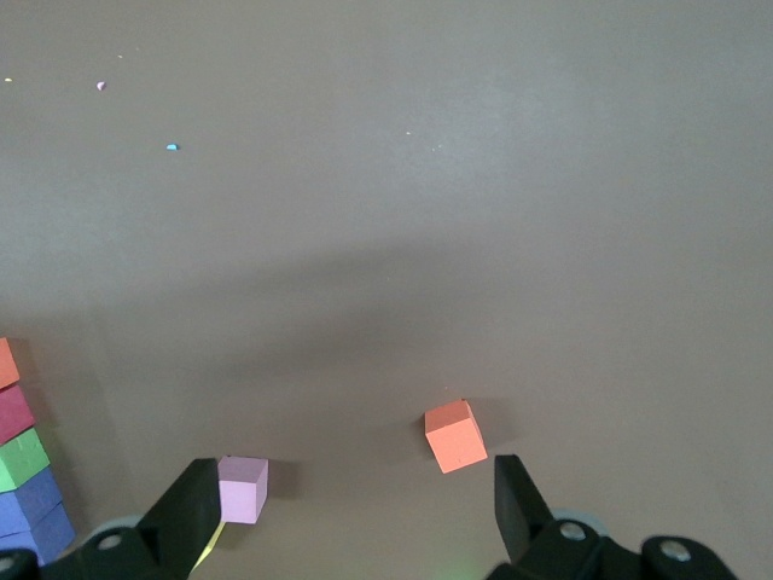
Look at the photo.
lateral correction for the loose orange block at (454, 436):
right
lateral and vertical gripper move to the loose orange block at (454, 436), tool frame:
right by 0.095 m / down by 0.166 m
